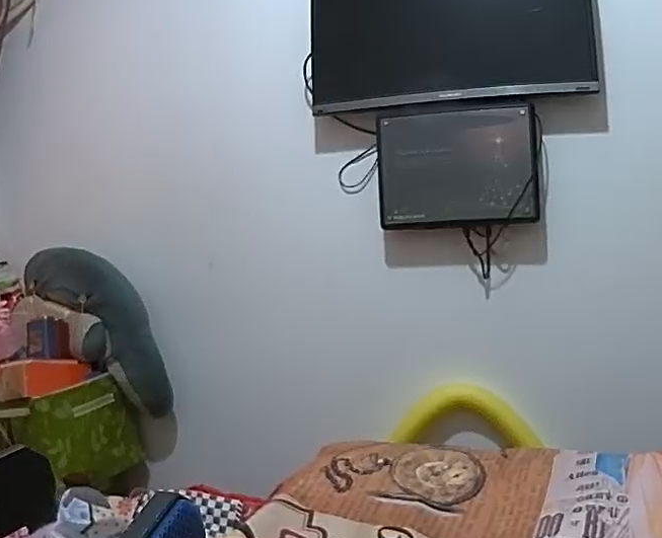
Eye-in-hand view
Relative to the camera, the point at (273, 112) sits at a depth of 171 cm.
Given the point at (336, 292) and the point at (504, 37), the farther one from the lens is the point at (336, 292).
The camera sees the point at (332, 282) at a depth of 168 cm.
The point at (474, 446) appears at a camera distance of 155 cm.
